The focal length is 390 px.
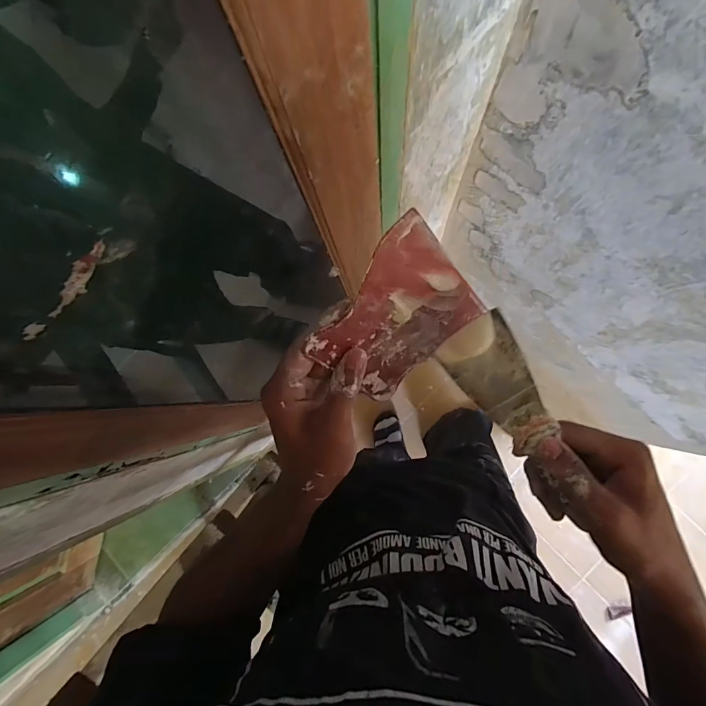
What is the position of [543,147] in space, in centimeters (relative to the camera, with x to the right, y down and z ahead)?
(21.3, -23.0, 43.4)

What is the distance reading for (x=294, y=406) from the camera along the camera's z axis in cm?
24.8

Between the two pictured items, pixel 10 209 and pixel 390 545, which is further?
pixel 390 545

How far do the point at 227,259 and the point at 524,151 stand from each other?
1.248 ft

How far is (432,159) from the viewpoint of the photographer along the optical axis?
18.04 inches

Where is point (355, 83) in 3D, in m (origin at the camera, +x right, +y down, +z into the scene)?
(0.001, -0.170, 0.246)

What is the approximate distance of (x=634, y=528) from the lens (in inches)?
9.10

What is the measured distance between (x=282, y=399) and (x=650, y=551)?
0.783 feet

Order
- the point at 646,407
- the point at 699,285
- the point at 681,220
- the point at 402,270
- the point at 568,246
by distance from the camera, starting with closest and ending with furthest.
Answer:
the point at 402,270 → the point at 681,220 → the point at 699,285 → the point at 568,246 → the point at 646,407

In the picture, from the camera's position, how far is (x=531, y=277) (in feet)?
2.186

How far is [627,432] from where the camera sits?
0.902 m

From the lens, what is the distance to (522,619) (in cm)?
28.0

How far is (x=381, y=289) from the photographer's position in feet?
0.764

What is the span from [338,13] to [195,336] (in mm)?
257

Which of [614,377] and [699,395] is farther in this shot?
[614,377]

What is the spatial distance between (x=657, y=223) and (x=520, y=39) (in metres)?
0.226

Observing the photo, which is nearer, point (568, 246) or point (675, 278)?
point (675, 278)

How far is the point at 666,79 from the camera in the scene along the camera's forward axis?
0.972ft

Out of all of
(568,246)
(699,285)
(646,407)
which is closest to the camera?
(699,285)

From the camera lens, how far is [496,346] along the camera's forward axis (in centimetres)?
24.9

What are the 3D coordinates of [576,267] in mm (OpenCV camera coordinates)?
(319, -121, 554)

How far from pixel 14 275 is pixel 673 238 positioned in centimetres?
53.6

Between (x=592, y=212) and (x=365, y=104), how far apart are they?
1.075 ft
